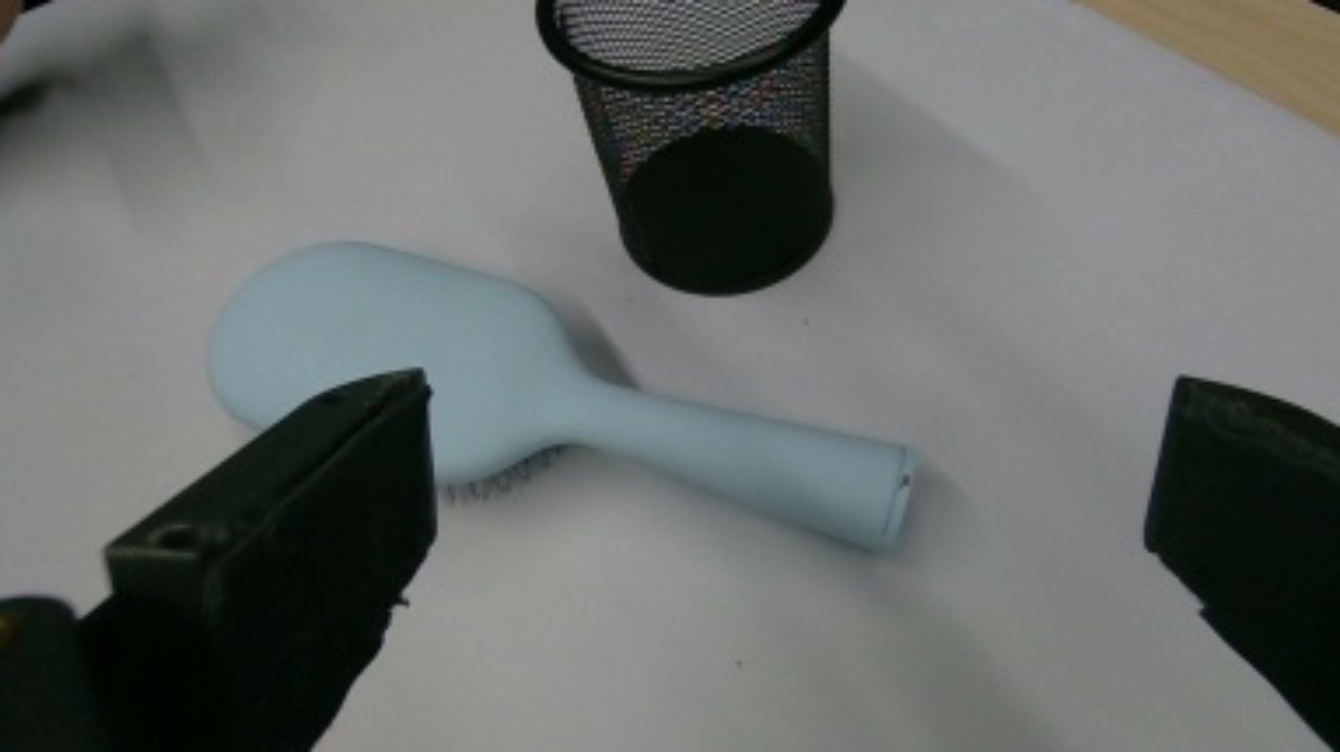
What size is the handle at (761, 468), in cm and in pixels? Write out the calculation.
Physical size ≈ 9.5 cm
Edge pixels: (573, 427), (905, 501)
Size in pixels = √((905 - 573)² + (501 - 427)²) = 340 px
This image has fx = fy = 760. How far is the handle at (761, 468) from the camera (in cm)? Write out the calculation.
Distance = focal length · physical size / size in pixels = 760 · 9.5 / 340 = 21.2 cm
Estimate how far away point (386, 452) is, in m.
0.078
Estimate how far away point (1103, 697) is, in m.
0.194
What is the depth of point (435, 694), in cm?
21.7
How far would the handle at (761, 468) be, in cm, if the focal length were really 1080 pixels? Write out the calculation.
Distance = focal length · physical size / size in pixels = 1080 · 9.5 / 340 = 30.2 cm
